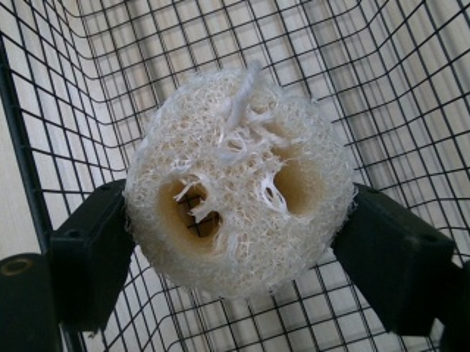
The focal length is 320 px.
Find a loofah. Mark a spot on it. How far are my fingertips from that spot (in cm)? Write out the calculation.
Where the fingertips would meet: at (227, 194), depth ~ 11.2 cm
Loofah: at (240, 188), depth ~ 7.2 cm
Ahead = object depth - fingertip depth = 7.2 - 11.2 = -4.0 cm
Right of the fingertips ~ 0.0 cm
Down from the fingertips ~ -0.4 cm
Distance = sqrt(ahead**2 + right**2 + down**2) = sqrt((-4.0)**2 + 0.0**2 + (-0.4)**2) = 4.0 cm
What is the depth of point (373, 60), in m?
0.164
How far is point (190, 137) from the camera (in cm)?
7.0
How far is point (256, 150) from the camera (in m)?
0.071
